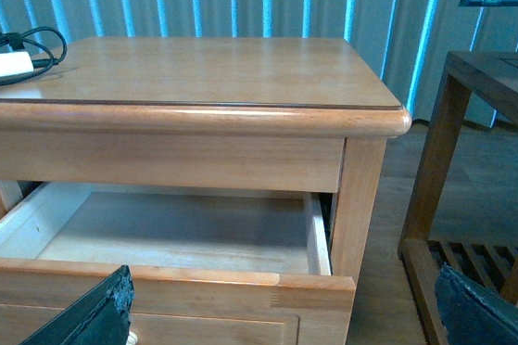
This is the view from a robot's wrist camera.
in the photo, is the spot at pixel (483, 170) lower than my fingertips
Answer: nope
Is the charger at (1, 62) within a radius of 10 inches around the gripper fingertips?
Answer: nope
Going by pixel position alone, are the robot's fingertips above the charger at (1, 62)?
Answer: nope
